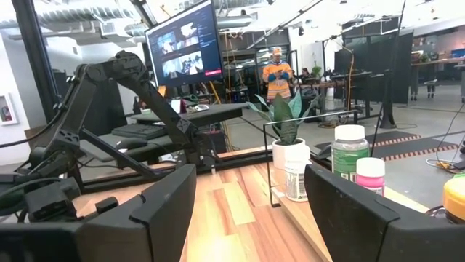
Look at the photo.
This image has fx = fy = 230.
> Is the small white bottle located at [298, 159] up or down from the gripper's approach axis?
To aim directly at the small white bottle located at [298, 159], the end effector must shift, in its own frame, down.
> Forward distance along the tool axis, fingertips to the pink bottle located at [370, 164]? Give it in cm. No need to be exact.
Along where the gripper points, the separation between its tips and the pink bottle located at [370, 164] is 21 cm.
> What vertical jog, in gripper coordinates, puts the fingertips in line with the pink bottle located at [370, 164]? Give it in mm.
The up/down offset of the pink bottle located at [370, 164] from the tool axis, in the gripper's own frame, is 113 mm down.
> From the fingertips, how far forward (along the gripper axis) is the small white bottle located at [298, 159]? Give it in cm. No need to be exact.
Only counting the approach direction, the small white bottle located at [298, 159] is forward of the fingertip plane by 27 cm.
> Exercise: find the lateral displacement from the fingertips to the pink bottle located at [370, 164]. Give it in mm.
The left/right displacement of the pink bottle located at [370, 164] relative to the tool tip is 199 mm to the right.
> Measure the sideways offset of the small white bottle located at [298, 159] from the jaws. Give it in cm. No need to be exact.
Laterally, the small white bottle located at [298, 159] lies away from the gripper tips by 11 cm to the right.
